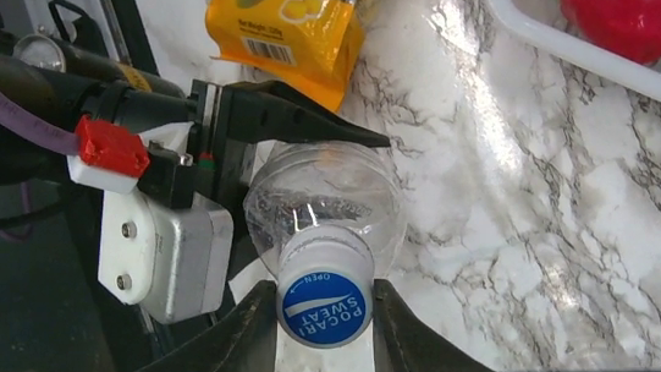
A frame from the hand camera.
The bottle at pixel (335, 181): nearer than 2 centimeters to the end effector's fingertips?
nope
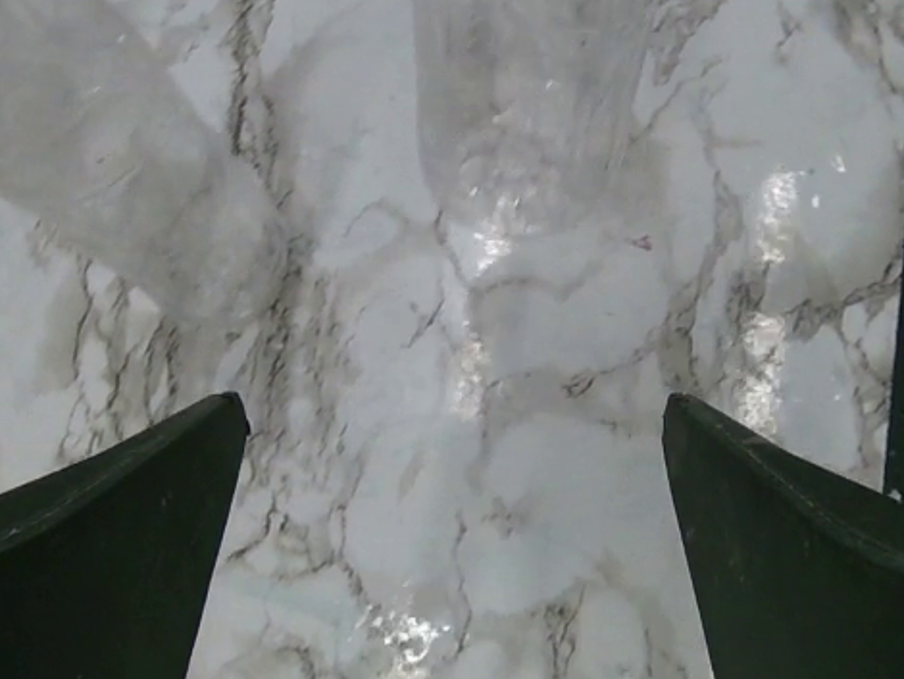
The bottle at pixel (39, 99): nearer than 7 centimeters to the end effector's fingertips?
nope
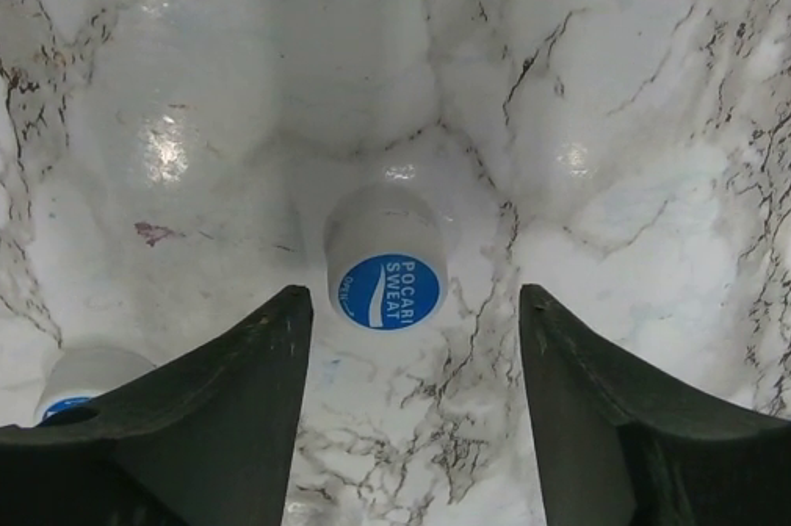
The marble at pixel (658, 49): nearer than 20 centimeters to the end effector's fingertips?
yep
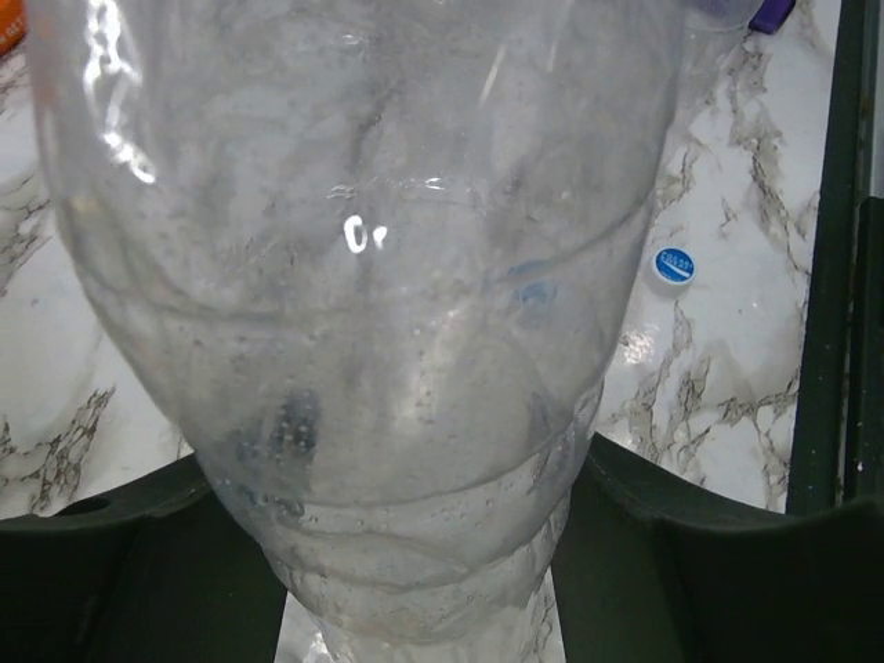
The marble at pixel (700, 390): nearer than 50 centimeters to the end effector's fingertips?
yep
